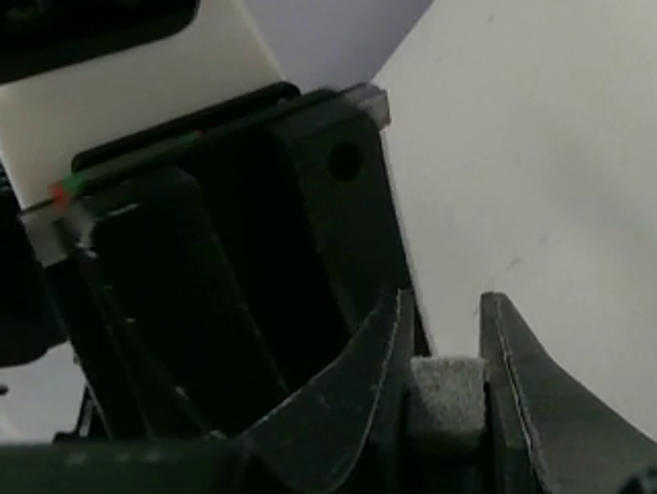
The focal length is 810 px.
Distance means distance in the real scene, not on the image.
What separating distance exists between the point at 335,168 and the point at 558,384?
78 millimetres

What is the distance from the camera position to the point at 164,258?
0.480ft

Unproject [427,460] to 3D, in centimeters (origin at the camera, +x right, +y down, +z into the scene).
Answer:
(1.3, 2.7, 10.4)

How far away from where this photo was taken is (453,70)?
556mm

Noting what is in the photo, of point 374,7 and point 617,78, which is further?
point 374,7

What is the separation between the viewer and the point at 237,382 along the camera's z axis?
0.154 metres

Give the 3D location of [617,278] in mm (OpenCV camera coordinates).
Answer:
(140, 16, 377)

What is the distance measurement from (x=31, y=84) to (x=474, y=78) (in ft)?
1.367

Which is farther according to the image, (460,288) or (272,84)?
(460,288)

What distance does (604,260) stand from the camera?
38.7 cm

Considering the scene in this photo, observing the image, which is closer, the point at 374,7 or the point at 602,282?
the point at 602,282

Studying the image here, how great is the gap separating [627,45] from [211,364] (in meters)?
0.353

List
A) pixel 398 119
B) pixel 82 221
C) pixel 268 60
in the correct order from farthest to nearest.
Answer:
1. pixel 398 119
2. pixel 268 60
3. pixel 82 221

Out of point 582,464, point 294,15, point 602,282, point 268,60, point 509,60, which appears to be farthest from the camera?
point 294,15

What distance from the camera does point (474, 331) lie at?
0.448 m

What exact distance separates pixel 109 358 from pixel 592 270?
28.6cm

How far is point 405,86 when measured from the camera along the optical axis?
0.603 metres

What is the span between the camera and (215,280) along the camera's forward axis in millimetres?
151

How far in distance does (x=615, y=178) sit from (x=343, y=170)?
0.277 metres

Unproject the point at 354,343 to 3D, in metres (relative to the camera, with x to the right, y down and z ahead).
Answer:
(0.004, 0.013, 0.114)

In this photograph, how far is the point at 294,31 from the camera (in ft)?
2.141

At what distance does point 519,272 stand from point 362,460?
0.372 m

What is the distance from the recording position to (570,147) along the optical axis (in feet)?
1.420
